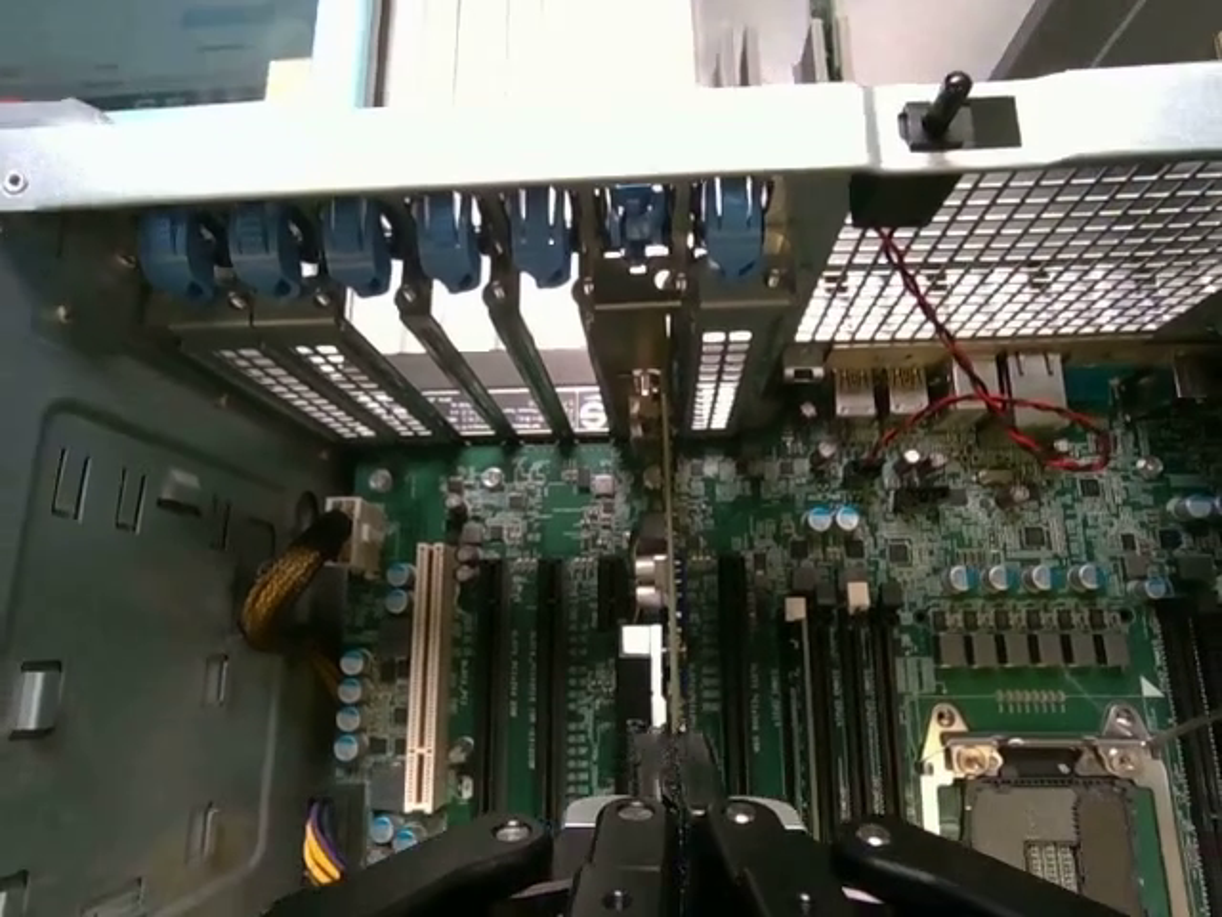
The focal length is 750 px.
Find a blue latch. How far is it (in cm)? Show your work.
Location: (449, 237)
Opposite edges: (419, 247), (476, 238)
Size in pixels = √((476 - 419)² + (247 - 238)²) = 58 px
True size ≈ 1.2 cm
Depth = focal length · true size / size in pixels = 750 · 1.2 / 58 = 15.5 cm
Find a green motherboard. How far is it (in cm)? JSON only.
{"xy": [957, 556], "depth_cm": 25.5}
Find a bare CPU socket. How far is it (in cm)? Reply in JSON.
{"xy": [1043, 812], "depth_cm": 23.3}
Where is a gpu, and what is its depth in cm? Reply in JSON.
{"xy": [665, 556], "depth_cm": 19.6}
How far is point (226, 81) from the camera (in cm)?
30.1
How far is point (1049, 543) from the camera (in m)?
0.254
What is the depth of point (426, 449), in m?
0.276
